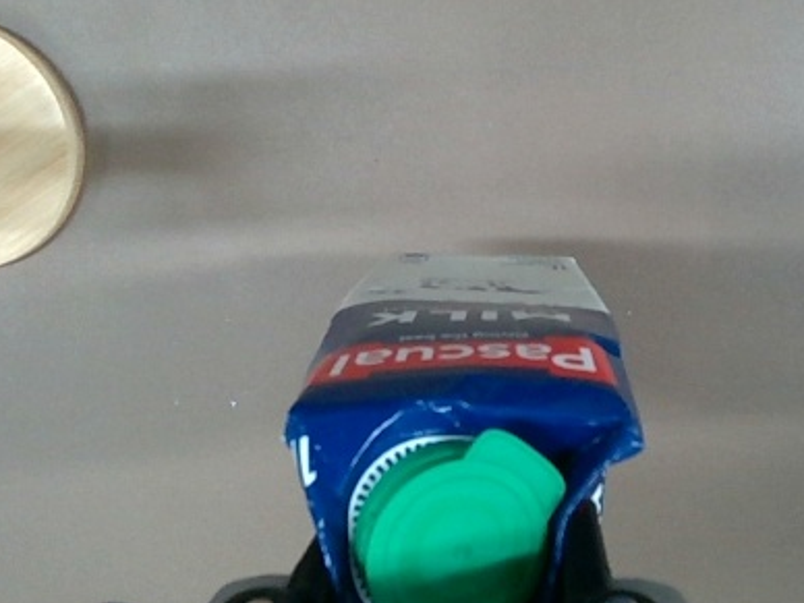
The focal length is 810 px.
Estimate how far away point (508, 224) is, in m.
0.414
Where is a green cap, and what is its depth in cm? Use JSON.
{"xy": [452, 521], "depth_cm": 12.2}
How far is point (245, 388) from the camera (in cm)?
42.3
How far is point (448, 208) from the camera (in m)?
0.412
